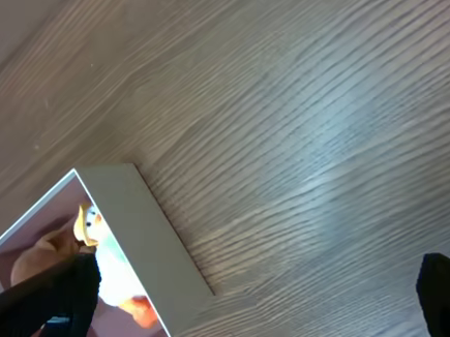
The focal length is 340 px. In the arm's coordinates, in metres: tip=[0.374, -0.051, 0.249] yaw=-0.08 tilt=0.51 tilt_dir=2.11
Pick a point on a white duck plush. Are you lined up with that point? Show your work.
White duck plush: at (122, 294)
Where the gripper would land: (333, 179)
Error right in the picture ≈ -0.209 m
Error up in the picture ≈ -0.122 m
Picture right, in the arm's axes = (cos(yaw), sin(yaw)) = (cos(-0.08), sin(-0.08)) = (0.997, -0.080)
Picture up, in the arm's axes = (-sin(yaw), cos(yaw)) = (0.080, 0.997)
Move = error right * picture right + error up * picture up = -0.209 * (0.997, -0.080) + (-0.122) * (0.080, 0.997) = (-0.218, -0.105) m
New position = tip + move = (0.374, -0.051) + (-0.218, -0.105) = (0.156, -0.156) m
Distance to move = sqrt((-0.218)^2 + (-0.105)^2) = 0.242 m
Lined up (within 0.02 m)? 0.242 >= 0.02, so no
